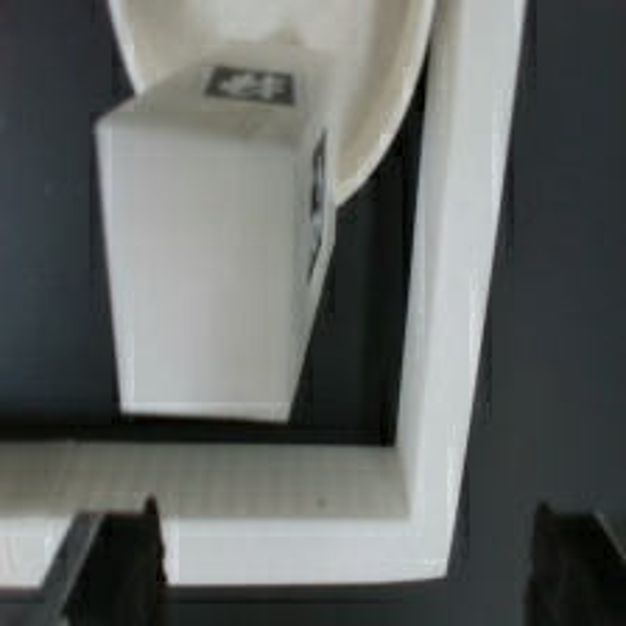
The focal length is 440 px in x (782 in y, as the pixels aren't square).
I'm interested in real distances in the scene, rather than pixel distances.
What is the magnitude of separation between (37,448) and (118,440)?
0.035 m

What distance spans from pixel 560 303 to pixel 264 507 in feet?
0.475

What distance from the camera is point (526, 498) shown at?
0.232 m

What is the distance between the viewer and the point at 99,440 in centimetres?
20.7

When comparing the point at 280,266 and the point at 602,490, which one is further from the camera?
the point at 602,490

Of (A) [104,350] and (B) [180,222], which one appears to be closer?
(B) [180,222]

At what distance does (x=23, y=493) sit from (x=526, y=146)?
0.741 ft

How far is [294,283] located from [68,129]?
12.9cm

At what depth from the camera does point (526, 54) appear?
0.176 metres

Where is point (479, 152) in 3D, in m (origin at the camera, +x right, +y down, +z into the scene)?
(0.056, -0.030, 0.152)

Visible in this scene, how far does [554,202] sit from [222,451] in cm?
16.2

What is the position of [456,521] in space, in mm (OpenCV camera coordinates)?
(73, 63, 233)

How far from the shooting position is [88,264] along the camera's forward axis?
0.609 feet

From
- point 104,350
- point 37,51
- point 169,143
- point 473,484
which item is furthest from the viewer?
point 473,484

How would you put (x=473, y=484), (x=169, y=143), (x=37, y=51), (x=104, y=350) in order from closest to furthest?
(x=169, y=143)
(x=37, y=51)
(x=104, y=350)
(x=473, y=484)

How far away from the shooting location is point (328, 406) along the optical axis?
21.0 cm

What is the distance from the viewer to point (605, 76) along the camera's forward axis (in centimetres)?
18.0

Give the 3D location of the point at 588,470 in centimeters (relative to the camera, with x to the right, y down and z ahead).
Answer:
(14.1, 4.8, 23.1)

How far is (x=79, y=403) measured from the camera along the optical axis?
201 mm

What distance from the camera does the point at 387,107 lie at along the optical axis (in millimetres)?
148

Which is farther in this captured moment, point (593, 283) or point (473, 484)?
point (473, 484)

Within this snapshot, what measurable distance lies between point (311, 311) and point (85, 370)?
0.133 m

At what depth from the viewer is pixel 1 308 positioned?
7.41 inches
